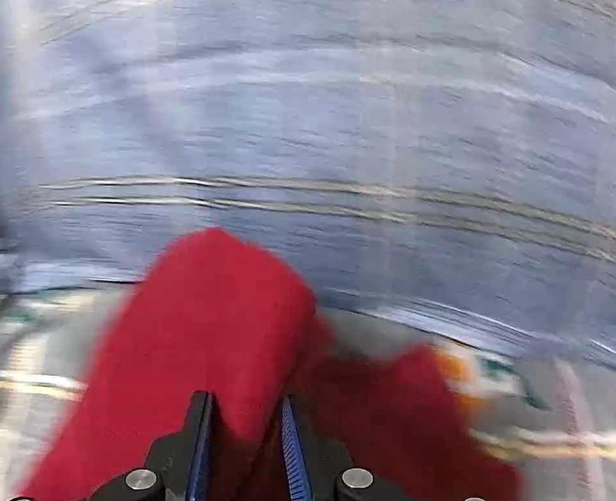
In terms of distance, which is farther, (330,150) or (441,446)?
(330,150)

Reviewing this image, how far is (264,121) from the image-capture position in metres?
0.252

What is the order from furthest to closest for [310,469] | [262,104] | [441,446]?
[262,104]
[441,446]
[310,469]

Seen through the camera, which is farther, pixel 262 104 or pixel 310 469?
pixel 262 104

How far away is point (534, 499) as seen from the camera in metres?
0.164

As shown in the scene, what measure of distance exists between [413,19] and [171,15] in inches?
5.97

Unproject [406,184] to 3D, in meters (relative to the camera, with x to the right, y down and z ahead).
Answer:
(0.066, -0.044, 0.260)

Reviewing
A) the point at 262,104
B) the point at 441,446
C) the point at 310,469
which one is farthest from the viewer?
the point at 262,104

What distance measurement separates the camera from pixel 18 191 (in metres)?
0.305

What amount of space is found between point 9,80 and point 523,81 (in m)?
0.392

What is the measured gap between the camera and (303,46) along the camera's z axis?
224mm

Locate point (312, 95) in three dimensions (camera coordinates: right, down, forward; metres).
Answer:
(0.006, -0.098, 0.241)

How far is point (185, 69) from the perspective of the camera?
240mm

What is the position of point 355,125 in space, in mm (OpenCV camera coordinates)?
(32, -80, 247)

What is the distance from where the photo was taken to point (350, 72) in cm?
23.0

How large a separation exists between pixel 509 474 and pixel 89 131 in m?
0.373

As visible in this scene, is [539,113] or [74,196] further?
[74,196]

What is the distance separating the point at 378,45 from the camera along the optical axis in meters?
0.216

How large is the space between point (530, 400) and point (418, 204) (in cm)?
15.0

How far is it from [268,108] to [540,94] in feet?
0.590

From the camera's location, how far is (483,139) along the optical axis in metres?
0.236

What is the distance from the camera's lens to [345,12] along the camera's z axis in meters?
0.208

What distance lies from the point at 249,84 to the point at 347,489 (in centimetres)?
23.5
